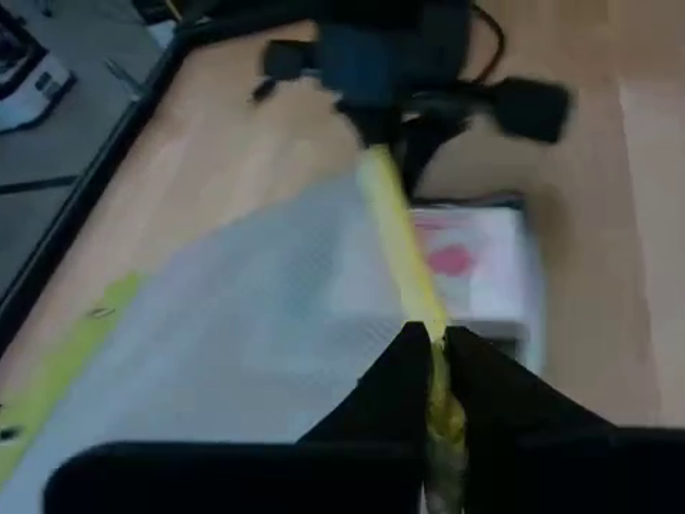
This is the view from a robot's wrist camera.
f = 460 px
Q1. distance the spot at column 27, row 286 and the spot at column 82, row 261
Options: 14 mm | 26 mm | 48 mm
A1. 48 mm

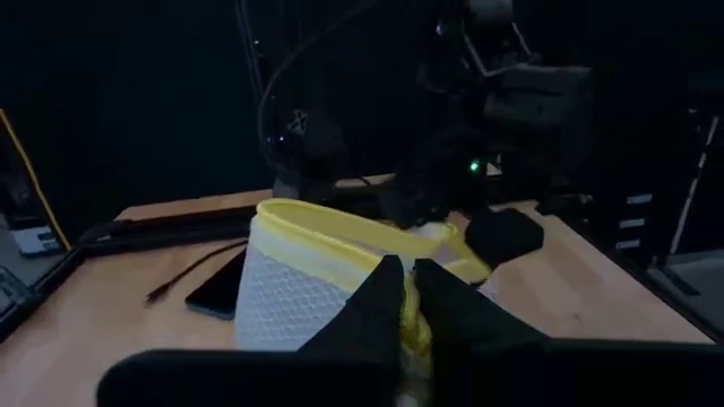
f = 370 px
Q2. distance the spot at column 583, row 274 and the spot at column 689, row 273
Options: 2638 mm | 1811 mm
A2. 1811 mm

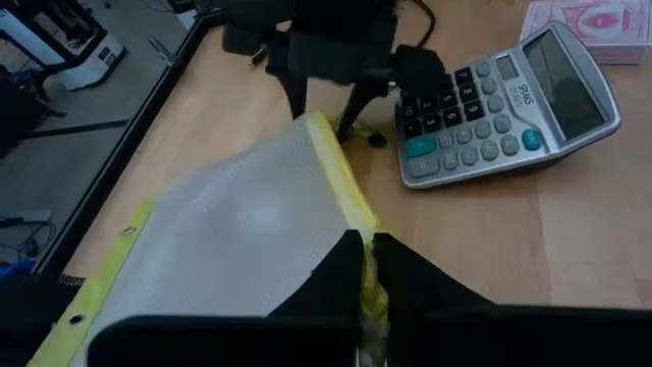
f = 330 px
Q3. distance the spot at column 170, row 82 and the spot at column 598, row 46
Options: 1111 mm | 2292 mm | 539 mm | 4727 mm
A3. 539 mm

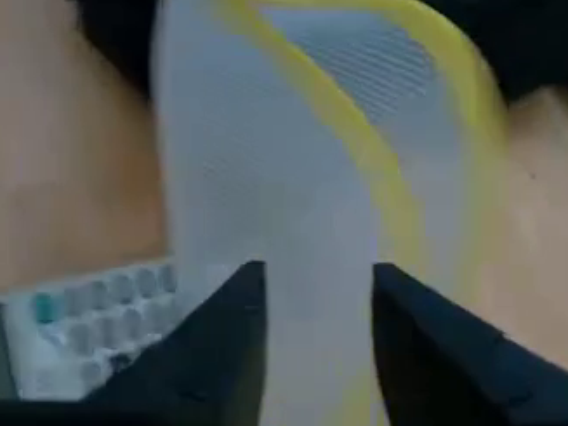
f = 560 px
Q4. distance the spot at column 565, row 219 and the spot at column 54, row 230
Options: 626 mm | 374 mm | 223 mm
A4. 374 mm

